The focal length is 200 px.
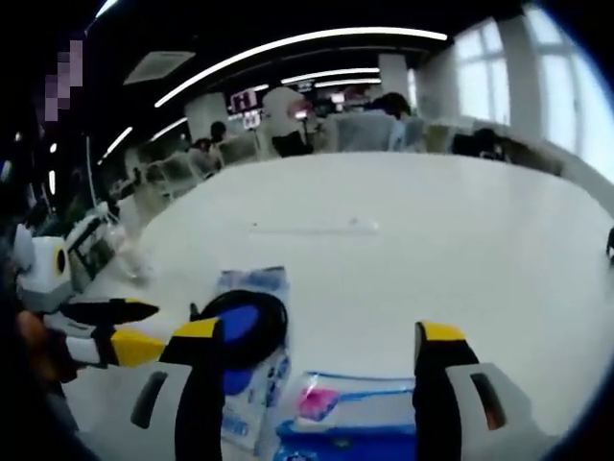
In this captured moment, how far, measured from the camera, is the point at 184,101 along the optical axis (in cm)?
355.8

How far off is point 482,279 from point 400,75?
5696 millimetres

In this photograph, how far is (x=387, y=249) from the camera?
0.934 feet

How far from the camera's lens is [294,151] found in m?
2.614

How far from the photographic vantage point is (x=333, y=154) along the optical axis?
0.818m

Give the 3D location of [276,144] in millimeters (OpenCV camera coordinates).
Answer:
(-551, -1231, 2566)

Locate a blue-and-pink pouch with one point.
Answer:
(360, 418)

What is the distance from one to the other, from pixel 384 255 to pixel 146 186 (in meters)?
4.910

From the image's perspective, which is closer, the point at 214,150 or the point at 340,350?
the point at 340,350

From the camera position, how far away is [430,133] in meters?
2.155

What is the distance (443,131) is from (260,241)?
289.9 centimetres

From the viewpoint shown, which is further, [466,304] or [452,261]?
[452,261]

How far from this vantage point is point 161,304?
241 mm

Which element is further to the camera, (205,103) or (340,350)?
(205,103)

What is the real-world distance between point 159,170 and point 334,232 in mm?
2287

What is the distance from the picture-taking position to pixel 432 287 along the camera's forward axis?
21.3 centimetres

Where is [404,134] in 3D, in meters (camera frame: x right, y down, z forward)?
(0.711, -0.806, 1.403)

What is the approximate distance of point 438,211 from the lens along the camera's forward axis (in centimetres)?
34.6
